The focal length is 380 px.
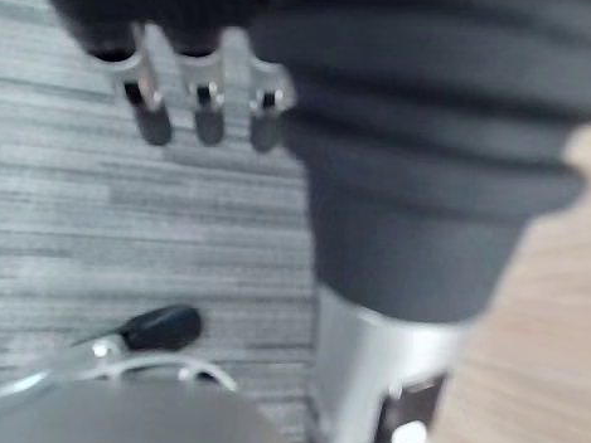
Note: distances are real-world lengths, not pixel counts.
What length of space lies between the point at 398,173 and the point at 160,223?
1.866 feet

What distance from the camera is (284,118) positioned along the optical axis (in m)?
0.060

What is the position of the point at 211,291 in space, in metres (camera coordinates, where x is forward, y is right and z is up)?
(0.581, -0.132, -0.107)

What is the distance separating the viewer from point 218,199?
61.1 cm

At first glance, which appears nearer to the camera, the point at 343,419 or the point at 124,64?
the point at 343,419

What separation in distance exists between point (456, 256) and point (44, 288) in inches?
23.13

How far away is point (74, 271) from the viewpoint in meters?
0.519

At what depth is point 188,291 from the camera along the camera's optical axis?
1.867 feet

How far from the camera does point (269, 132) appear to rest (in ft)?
0.505

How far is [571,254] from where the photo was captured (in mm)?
351

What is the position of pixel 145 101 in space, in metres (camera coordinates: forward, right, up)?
(0.146, -0.059, 0.048)

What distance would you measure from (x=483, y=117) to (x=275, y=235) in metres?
0.593

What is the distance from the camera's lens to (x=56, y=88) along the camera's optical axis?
0.557 m

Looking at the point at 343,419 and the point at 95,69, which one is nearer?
the point at 343,419

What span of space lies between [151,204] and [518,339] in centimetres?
49.6

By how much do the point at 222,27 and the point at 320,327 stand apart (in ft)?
0.184

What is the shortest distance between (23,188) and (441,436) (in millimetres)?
645

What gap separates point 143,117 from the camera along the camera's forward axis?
16.0 cm

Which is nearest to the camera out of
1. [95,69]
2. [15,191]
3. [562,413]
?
[562,413]

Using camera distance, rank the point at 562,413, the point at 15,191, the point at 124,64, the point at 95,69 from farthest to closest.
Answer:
the point at 95,69 → the point at 15,191 → the point at 562,413 → the point at 124,64

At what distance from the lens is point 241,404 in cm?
13.9

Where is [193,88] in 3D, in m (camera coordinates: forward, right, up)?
(0.150, -0.041, 0.054)

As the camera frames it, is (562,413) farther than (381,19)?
Yes
